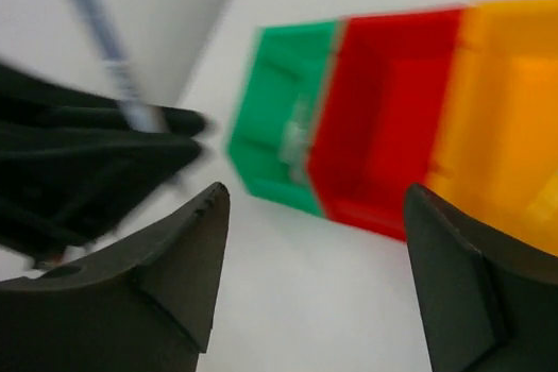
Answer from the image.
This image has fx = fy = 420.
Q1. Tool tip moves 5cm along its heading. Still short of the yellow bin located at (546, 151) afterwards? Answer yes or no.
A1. Yes

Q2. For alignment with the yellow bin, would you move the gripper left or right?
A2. Right

